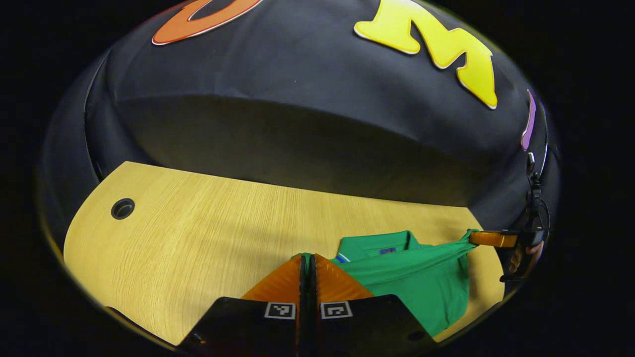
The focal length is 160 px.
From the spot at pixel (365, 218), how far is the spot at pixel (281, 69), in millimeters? Around 310 millimeters
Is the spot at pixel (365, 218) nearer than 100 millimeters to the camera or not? No
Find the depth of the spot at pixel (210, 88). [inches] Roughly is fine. Around 6 inches
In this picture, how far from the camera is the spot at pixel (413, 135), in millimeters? Around 210 millimeters
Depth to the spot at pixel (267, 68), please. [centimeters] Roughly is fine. Around 14 centimeters
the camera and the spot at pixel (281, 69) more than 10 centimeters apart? Yes
